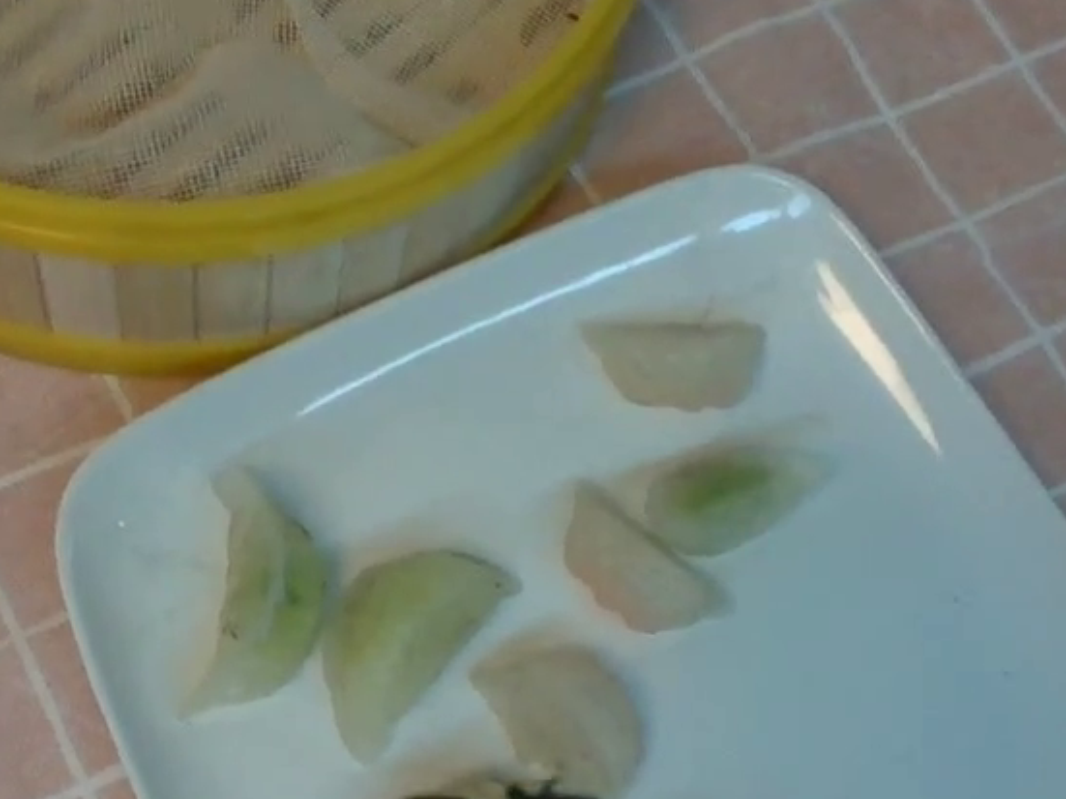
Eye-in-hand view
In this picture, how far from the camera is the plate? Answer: 439 mm.
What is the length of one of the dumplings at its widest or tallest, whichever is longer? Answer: 47 mm.
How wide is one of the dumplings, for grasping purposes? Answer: 30 mm.
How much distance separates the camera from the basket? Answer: 383 mm.
